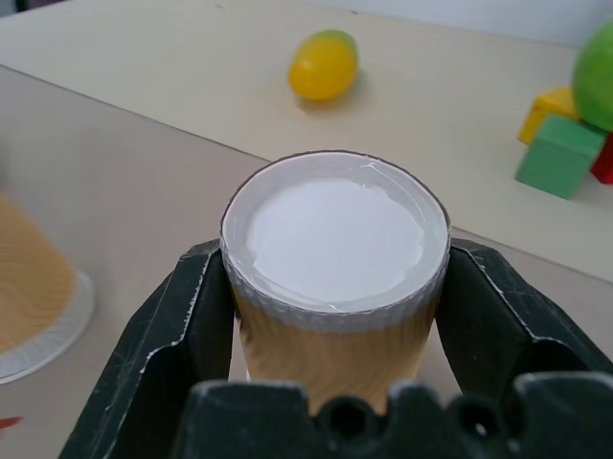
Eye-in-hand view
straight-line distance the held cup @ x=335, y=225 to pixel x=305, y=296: 0.9in
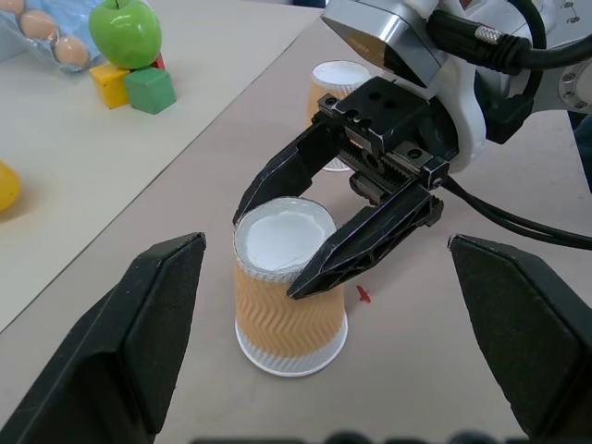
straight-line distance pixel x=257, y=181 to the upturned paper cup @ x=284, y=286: 2.6in
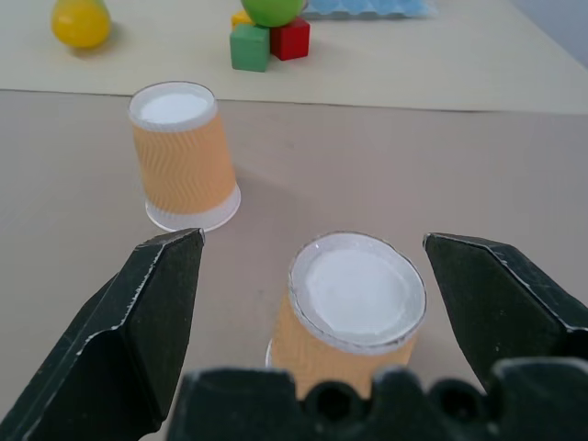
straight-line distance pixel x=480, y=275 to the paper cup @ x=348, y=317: 2.6in
